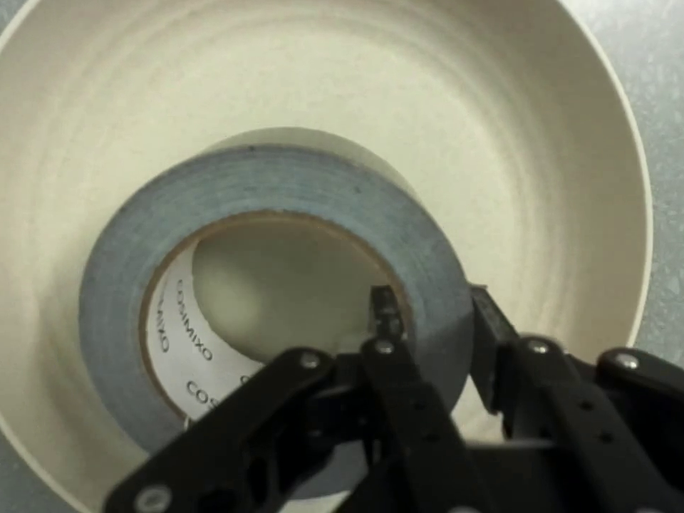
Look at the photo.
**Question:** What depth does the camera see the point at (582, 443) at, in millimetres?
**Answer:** Close to 87 millimetres.

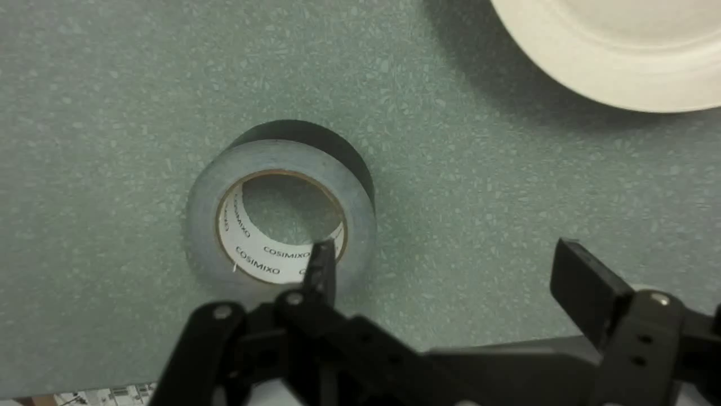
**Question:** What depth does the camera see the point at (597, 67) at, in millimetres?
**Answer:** Close to 242 millimetres.

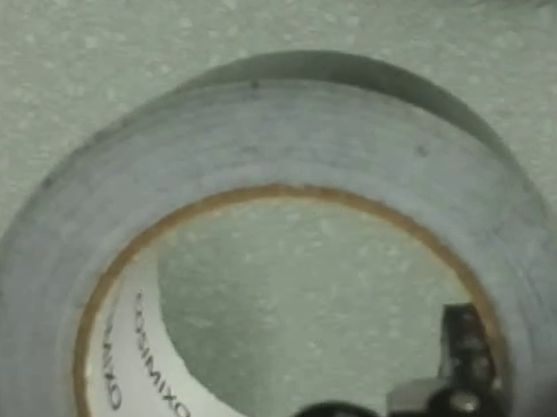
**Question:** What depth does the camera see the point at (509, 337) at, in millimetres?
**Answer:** Close to 145 millimetres.

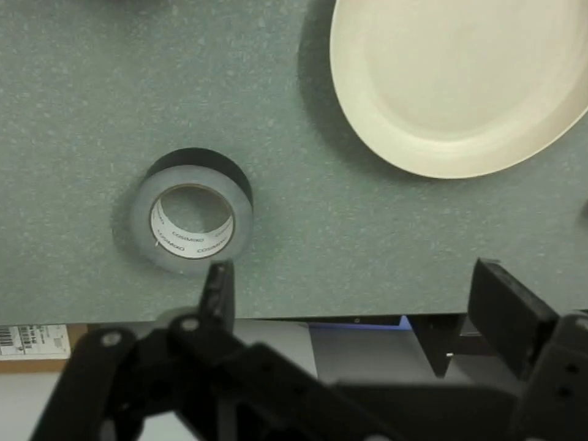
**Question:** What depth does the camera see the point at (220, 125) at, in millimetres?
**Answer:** Close to 433 millimetres.

